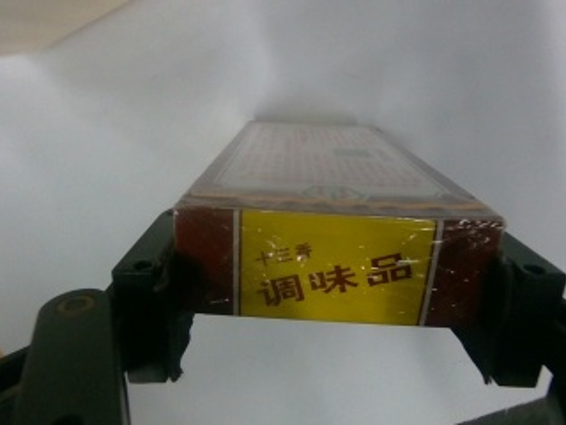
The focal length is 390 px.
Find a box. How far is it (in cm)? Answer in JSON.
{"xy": [329, 234], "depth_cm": 6.9}
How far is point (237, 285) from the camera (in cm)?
7.4
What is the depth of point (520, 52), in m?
0.177
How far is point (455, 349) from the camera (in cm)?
24.2
